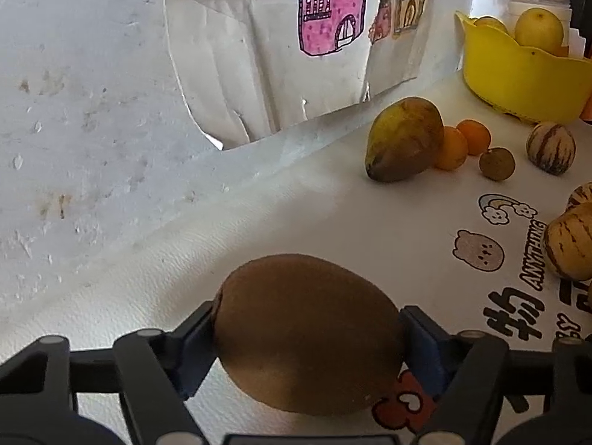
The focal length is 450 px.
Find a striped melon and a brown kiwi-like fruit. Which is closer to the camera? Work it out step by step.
Striped melon: at (548, 142), depth ≈ 36.3 cm
Brown kiwi-like fruit: at (307, 336), depth ≈ 11.7 cm
Comparison: 11.7 < 36.3
Answer: brown kiwi-like fruit
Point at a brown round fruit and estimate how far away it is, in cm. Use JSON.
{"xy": [498, 164], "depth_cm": 32.6}
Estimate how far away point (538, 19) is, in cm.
39.4
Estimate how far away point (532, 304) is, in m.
0.211
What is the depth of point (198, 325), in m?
0.118
